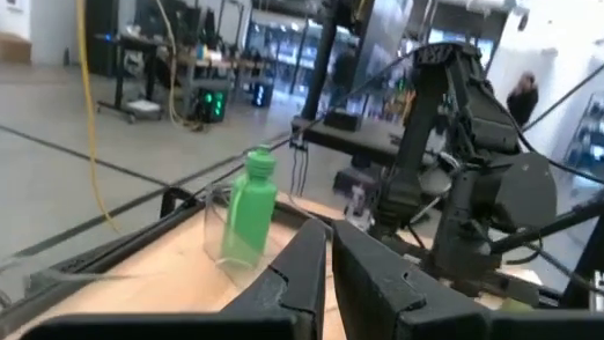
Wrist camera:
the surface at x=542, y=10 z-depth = 4389 millimeters
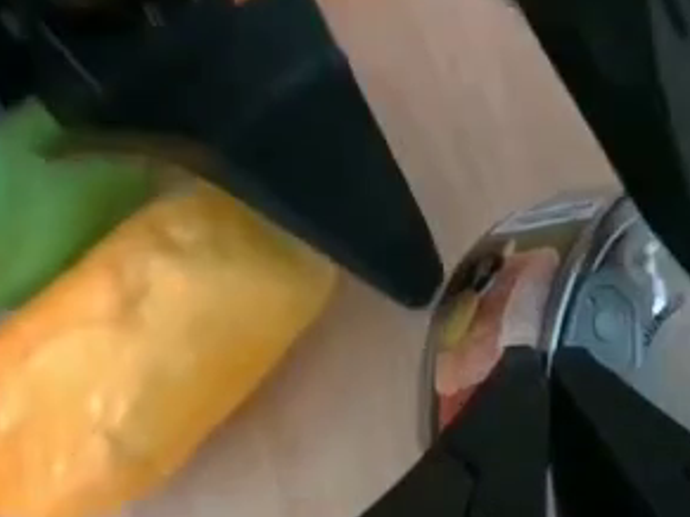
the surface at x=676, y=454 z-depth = 67 millimeters
